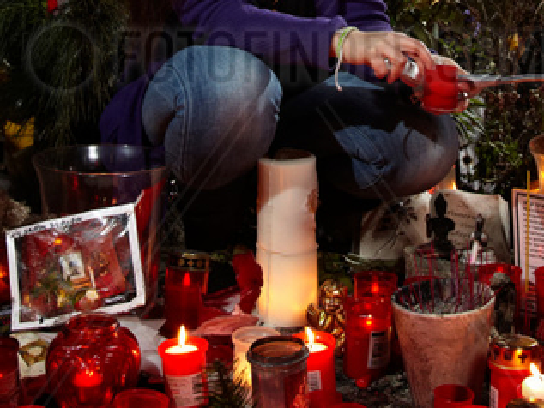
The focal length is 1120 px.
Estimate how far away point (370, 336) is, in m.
2.05
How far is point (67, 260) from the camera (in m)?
2.21
